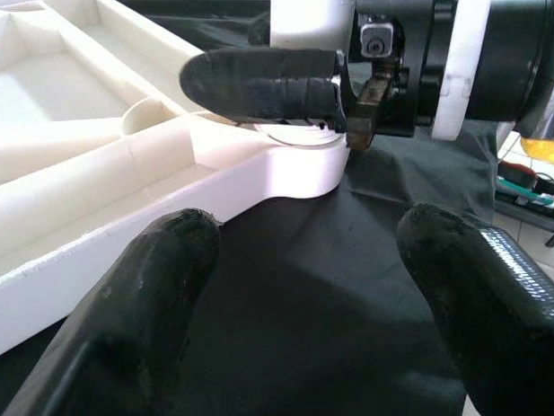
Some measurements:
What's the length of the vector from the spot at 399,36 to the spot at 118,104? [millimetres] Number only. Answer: 199
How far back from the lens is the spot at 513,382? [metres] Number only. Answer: 0.06
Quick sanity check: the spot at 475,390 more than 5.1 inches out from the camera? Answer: Nope.
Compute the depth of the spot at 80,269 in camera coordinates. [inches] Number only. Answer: 6
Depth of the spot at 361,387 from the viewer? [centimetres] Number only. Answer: 14
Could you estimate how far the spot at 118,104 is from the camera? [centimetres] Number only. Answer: 25
